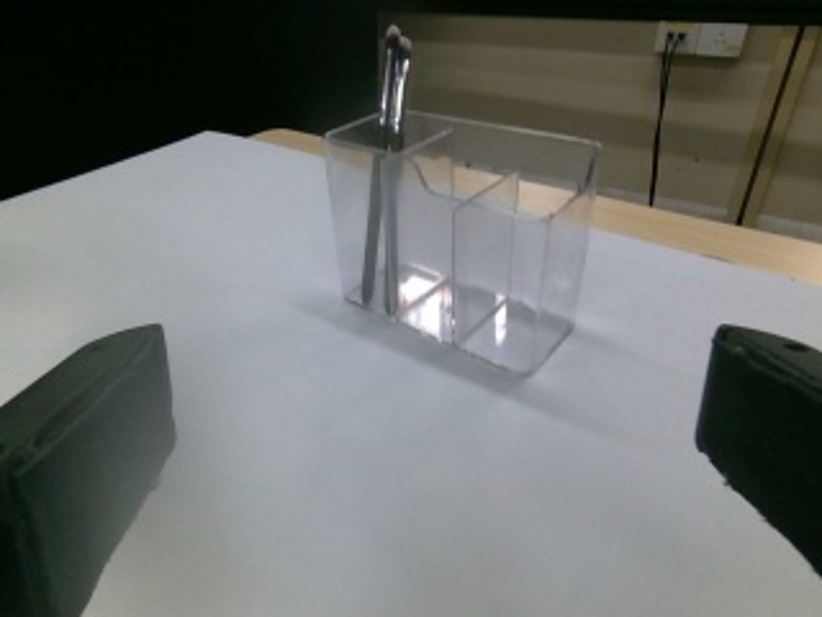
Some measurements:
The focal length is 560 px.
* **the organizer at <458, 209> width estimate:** 13.1 centimetres
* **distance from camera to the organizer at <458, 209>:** 24.8 centimetres
